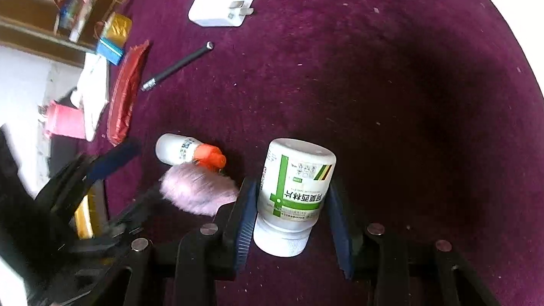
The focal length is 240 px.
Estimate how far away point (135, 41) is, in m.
0.35
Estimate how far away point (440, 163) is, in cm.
9.7
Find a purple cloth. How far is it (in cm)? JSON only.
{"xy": [371, 50], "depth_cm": 12.5}
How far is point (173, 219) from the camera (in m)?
0.20
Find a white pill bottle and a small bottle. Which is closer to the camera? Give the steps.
White pill bottle: at (297, 174), depth ≈ 10.2 cm
Small bottle: at (193, 152), depth ≈ 16.1 cm
Depths: 10.2 < 16.1
Answer: white pill bottle
